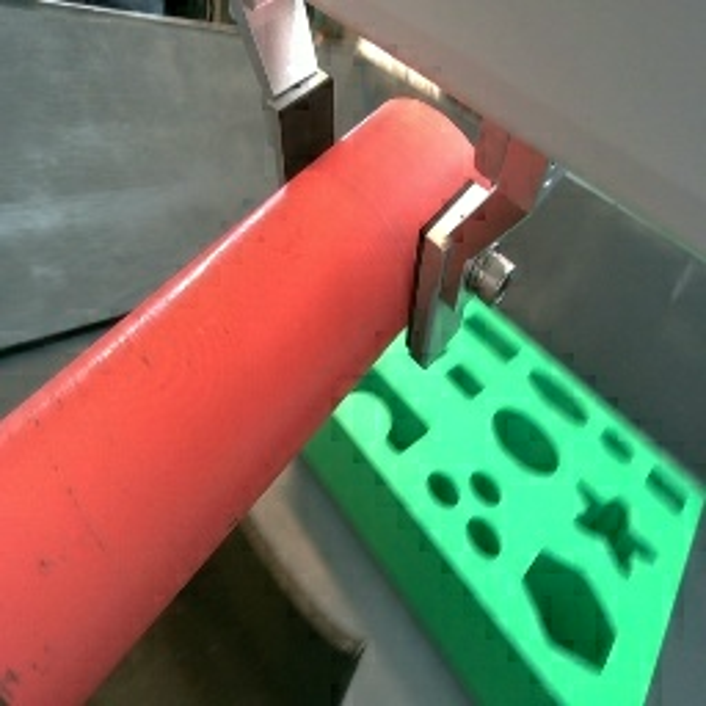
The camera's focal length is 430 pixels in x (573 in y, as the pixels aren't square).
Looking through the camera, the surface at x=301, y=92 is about 12.8 centimeters away.
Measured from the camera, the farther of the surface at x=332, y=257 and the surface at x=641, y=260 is the surface at x=641, y=260.
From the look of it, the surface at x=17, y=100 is 33.6 centimeters from the camera.
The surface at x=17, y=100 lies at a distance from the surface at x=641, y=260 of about 58.6 centimeters.
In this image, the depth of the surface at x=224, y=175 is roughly 44.4 centimeters.
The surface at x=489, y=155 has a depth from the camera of 10.1 centimeters.
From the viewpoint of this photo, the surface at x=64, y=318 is 33.2 centimeters away.
